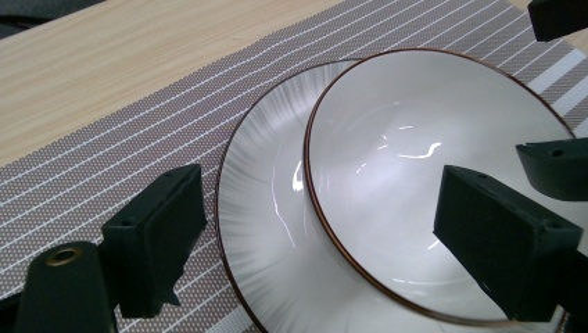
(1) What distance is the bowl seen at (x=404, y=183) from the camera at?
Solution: The bowl seen at (x=404, y=183) sits about 18.4 centimetres away.
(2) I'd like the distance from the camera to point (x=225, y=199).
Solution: Estimated at 15.4 centimetres.
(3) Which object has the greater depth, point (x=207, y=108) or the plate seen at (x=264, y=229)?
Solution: Point (x=207, y=108) is further away.
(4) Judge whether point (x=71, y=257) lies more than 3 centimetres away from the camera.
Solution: Yes
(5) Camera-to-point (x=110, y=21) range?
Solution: Roughly 24.1 centimetres from the viewpoint.
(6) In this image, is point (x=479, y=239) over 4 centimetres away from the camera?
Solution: Yes
